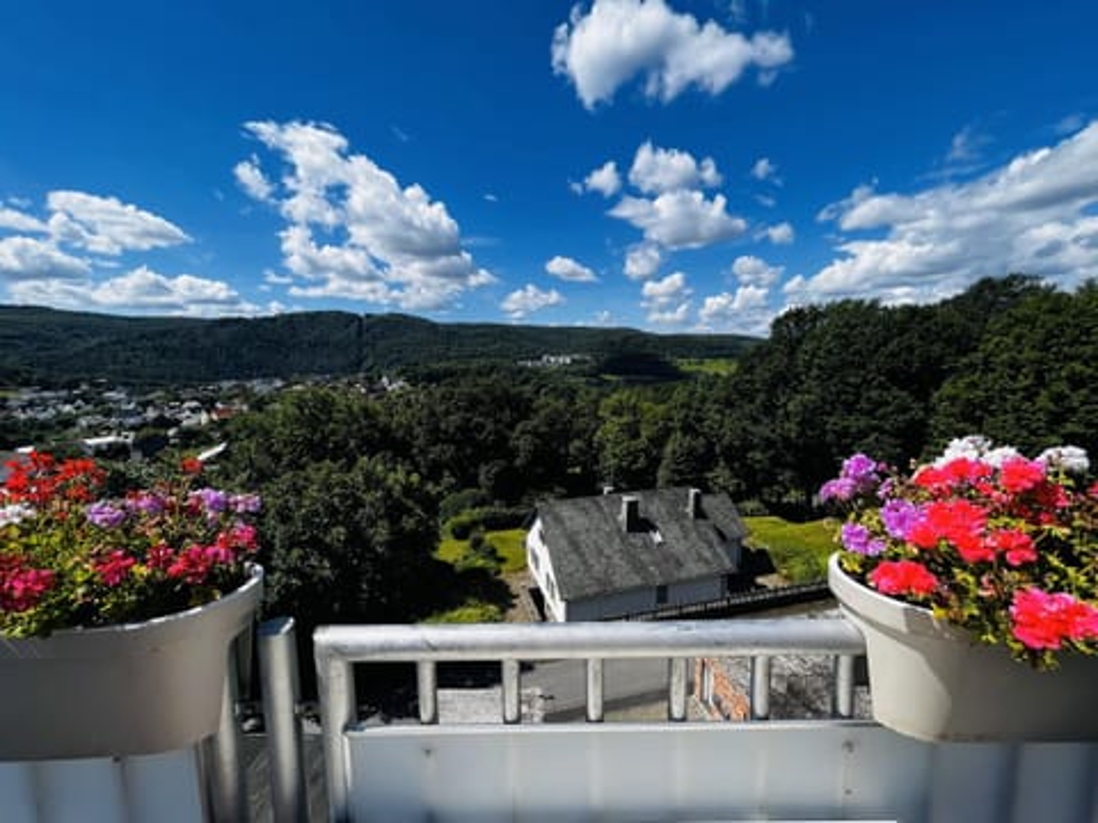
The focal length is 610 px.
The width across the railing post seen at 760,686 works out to 3.3cm.
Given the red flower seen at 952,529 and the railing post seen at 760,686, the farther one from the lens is the railing post.
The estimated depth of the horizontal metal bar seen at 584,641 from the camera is 106.1cm.
